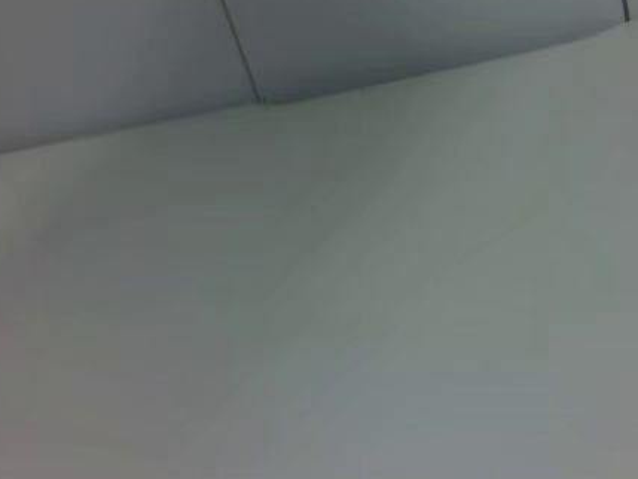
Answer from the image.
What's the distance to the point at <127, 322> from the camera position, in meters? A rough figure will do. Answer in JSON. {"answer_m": 0.62}
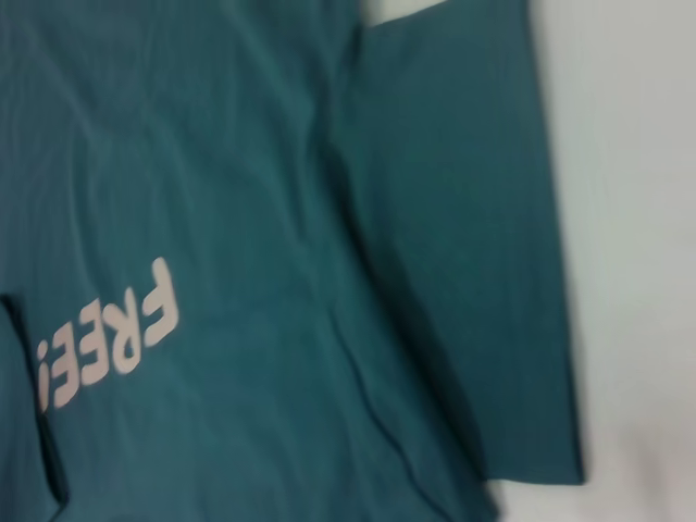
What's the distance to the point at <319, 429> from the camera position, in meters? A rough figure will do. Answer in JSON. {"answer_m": 0.30}
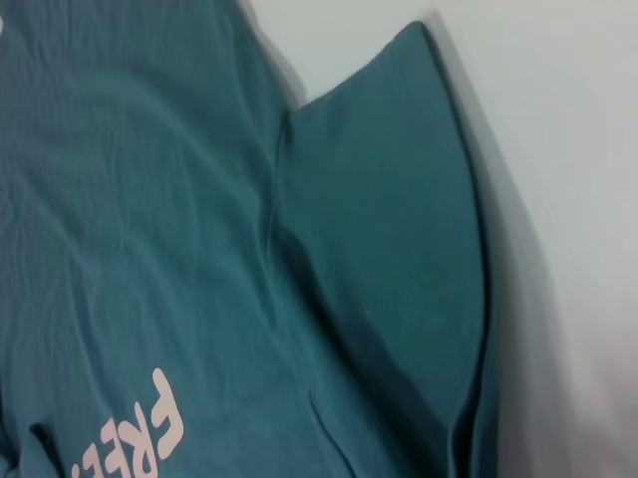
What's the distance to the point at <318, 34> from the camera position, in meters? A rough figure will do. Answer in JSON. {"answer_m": 0.28}
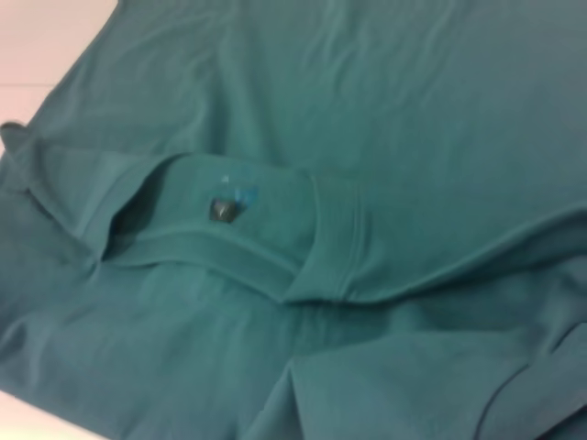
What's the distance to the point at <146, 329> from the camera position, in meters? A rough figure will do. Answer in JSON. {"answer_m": 0.33}
